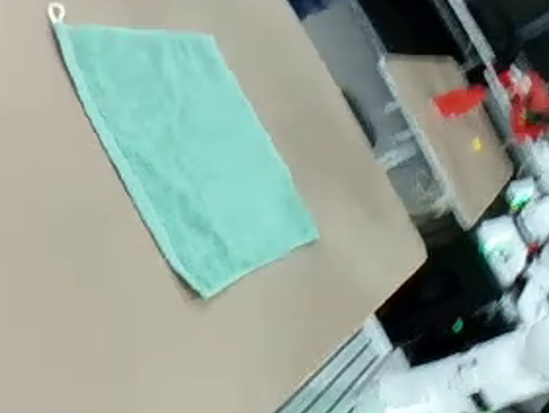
> What depth would a depth sensor at the camera report for the spot at column 274, row 114?
106.0cm
> What depth would a depth sensor at the camera report for the spot at column 77, row 247?
60.9cm
> What depth would a depth sensor at the camera report for the spot at column 0, row 316?
51.0cm
> What depth would a depth sensor at the camera report for the spot at column 129, row 75?
79.2cm
> What depth would a depth sensor at the camera report for the spot at column 45, row 128?
64.1cm
> What depth would a depth sensor at the camera report for the spot at column 362, row 175?
124.3cm
> Say the depth of the spot at column 487, row 296.
231.0cm
